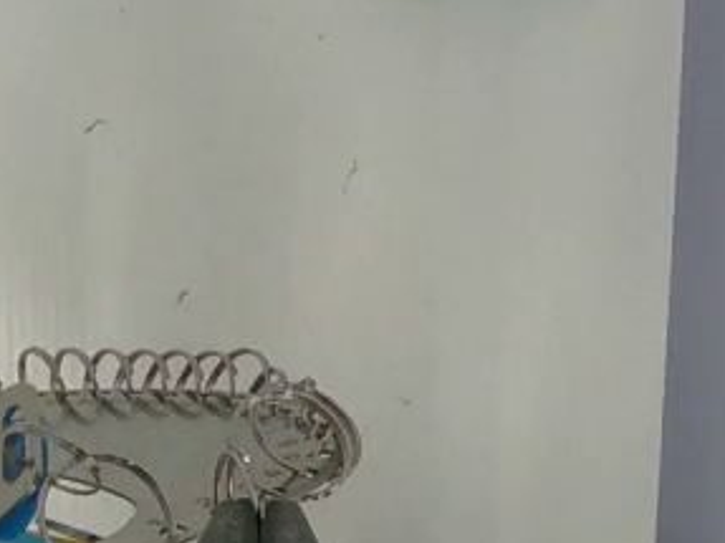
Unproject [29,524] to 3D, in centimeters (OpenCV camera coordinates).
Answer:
(-5.8, 4.4, 16.4)

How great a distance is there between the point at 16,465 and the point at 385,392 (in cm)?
29.8

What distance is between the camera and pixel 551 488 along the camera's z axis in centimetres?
58.9

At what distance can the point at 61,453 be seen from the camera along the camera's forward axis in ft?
0.566

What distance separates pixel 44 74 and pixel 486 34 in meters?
0.272

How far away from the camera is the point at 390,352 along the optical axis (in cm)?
46.1

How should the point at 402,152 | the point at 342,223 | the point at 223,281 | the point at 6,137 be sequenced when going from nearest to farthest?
the point at 6,137, the point at 223,281, the point at 342,223, the point at 402,152

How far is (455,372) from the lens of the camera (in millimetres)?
505

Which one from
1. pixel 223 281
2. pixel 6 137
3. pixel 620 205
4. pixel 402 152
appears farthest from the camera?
pixel 620 205

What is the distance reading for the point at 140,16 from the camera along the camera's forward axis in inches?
13.65

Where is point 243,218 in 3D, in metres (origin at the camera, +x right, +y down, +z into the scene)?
(-0.046, -0.020, 0.385)

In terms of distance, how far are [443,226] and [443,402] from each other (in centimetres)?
8.8

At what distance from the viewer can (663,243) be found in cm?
71.5

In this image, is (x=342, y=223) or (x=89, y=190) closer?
(x=89, y=190)

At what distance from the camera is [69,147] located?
12.66 inches

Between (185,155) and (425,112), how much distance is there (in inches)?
6.17

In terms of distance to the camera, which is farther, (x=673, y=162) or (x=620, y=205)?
(x=673, y=162)

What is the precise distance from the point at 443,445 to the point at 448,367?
40mm

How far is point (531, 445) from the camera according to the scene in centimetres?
56.8

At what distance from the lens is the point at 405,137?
470 mm

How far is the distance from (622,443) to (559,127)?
22.0 centimetres

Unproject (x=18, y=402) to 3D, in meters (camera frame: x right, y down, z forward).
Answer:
(-0.064, 0.024, 0.178)
